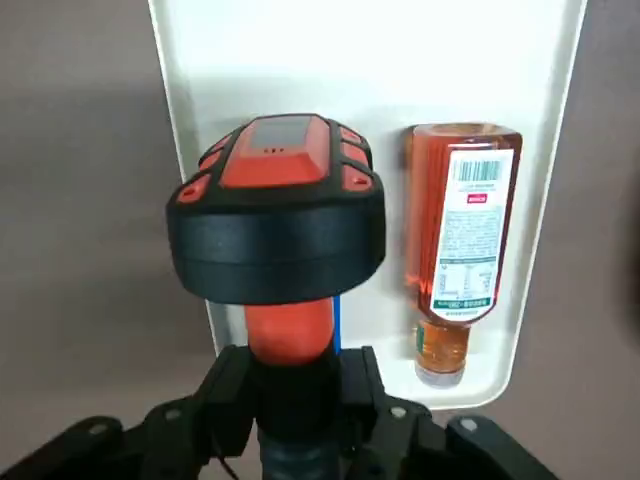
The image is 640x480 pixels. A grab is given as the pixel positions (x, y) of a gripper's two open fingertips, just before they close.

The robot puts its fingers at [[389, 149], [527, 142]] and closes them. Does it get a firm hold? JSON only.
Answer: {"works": false, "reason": "off_balance"}

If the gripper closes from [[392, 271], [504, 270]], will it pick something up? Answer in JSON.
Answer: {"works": true}

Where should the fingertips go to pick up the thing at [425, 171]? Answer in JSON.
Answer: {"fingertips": [[389, 279], [505, 261]]}

